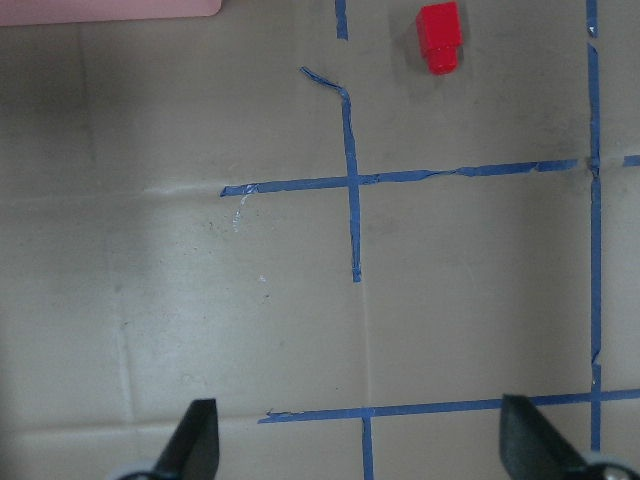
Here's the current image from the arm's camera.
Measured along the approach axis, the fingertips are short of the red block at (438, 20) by 27.7 cm.
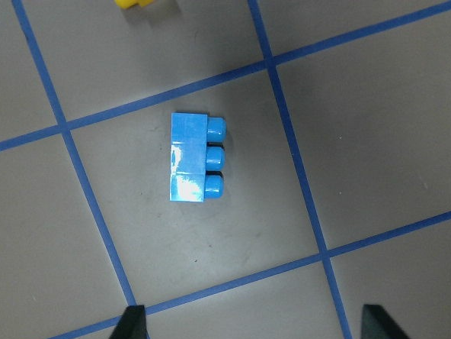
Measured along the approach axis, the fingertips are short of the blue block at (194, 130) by 21.8 cm.
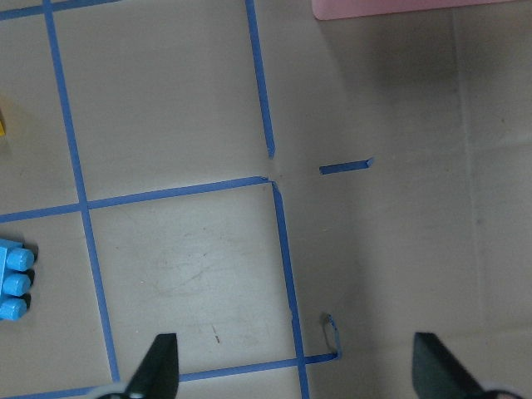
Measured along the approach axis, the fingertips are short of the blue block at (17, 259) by 29.0 cm.
